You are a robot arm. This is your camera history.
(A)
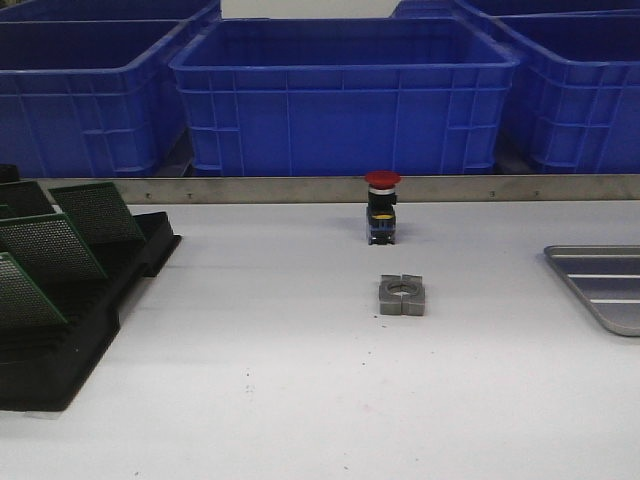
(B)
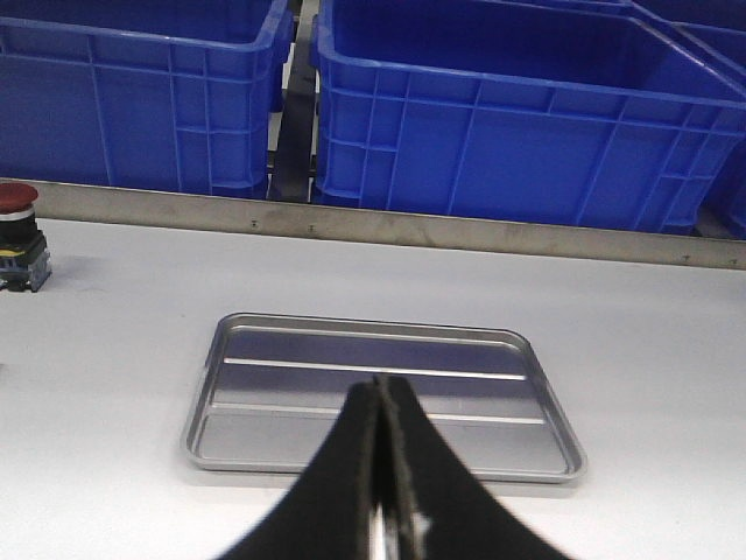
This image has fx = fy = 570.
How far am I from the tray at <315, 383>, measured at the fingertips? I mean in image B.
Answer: roughly 11.0 inches
